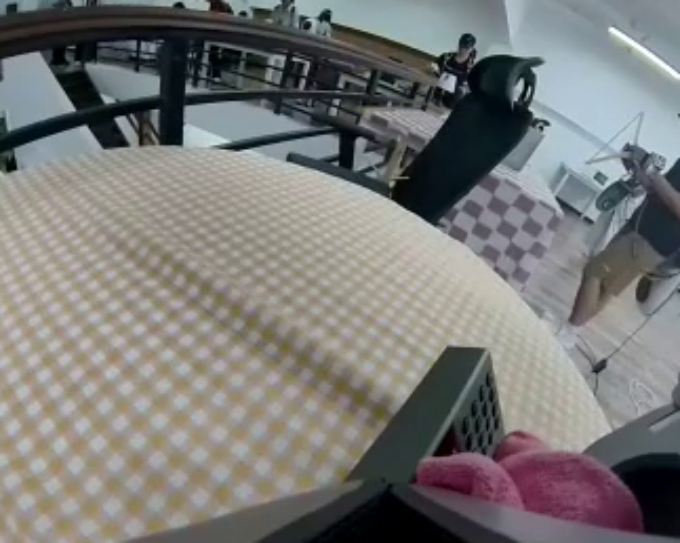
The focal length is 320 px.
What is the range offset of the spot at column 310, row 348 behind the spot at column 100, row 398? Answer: 3.4 inches
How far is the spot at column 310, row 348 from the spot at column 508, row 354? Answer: 10.3 inches
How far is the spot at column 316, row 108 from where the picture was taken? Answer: 142.8 inches
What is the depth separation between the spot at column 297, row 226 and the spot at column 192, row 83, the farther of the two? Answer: 148.7 inches
